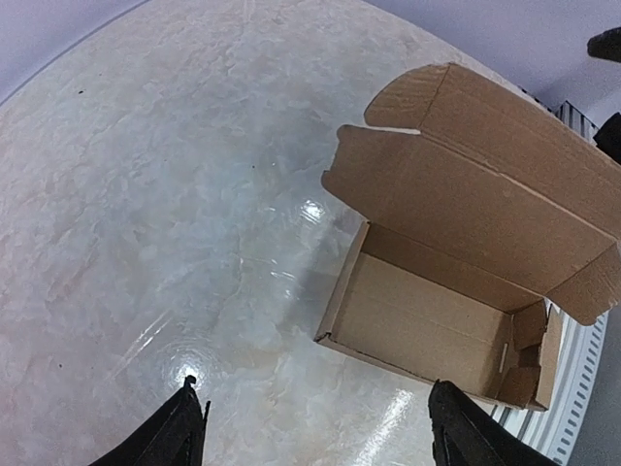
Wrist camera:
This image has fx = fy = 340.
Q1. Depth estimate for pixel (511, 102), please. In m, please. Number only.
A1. 0.145

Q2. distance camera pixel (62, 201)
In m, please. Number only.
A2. 0.283

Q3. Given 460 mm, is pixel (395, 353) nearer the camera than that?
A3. yes

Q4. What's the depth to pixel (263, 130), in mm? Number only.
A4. 348

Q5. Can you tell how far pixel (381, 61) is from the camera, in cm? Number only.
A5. 43.0

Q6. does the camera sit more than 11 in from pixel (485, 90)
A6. no

